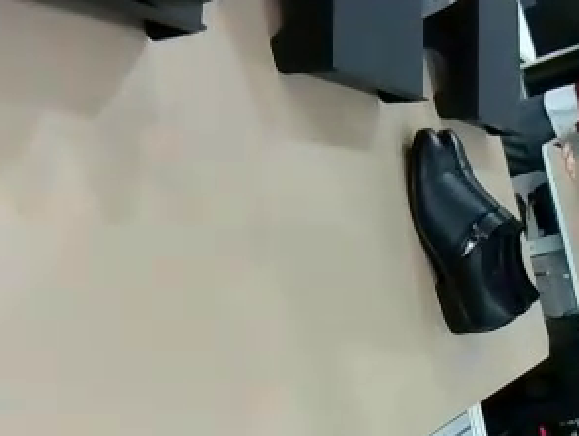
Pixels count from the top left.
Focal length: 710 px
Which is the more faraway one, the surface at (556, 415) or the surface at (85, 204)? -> surface at (556, 415)
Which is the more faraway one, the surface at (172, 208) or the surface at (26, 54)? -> surface at (172, 208)
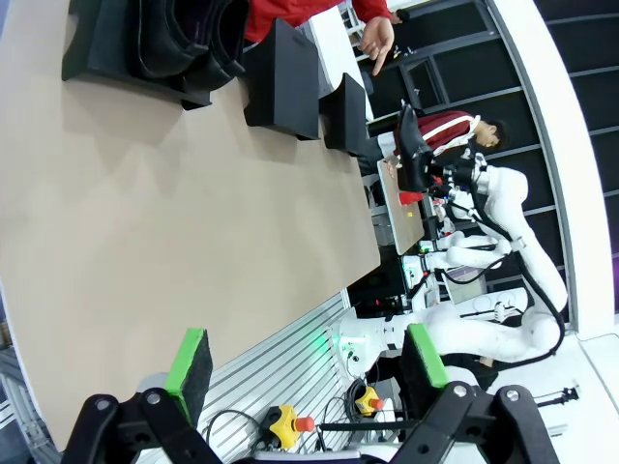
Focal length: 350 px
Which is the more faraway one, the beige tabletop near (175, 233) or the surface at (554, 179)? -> surface at (554, 179)
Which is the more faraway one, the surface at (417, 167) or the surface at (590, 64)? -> surface at (590, 64)
